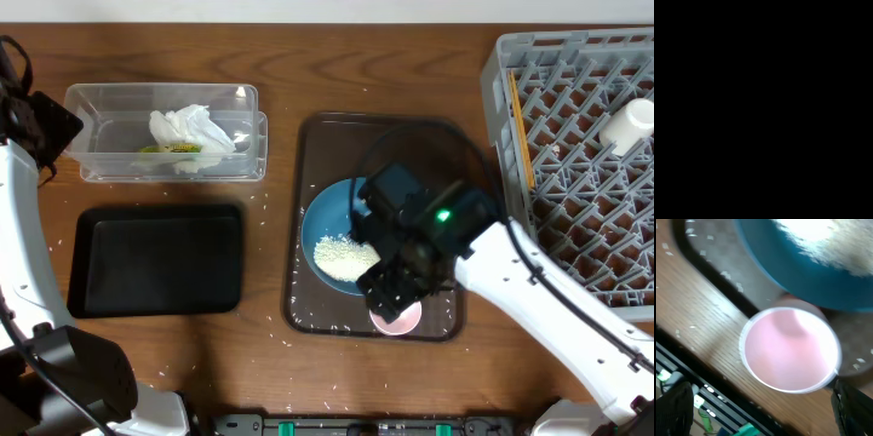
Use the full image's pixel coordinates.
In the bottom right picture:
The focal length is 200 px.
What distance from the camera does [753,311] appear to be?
0.237 metres

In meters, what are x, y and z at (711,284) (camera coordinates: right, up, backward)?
(-0.062, 0.051, -0.229)

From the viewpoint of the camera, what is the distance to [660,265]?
238 millimetres

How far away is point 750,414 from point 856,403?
24.0 centimetres

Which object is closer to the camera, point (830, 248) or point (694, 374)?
point (830, 248)

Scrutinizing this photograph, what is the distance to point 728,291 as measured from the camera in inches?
9.16

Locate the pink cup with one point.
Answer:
(790, 348)

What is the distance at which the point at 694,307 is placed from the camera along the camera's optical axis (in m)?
0.252

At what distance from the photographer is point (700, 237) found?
8.46 inches

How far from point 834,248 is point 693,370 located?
232 mm

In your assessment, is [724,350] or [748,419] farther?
[748,419]

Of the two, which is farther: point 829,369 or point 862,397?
point 829,369

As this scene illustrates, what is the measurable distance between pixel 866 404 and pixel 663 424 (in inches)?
2.83

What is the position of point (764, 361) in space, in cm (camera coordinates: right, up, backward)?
(0.0, -3.0, -17.4)

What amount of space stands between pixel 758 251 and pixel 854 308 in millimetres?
96

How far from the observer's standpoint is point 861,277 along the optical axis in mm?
190

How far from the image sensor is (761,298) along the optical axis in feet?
0.752

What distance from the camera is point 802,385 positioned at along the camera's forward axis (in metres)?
0.165
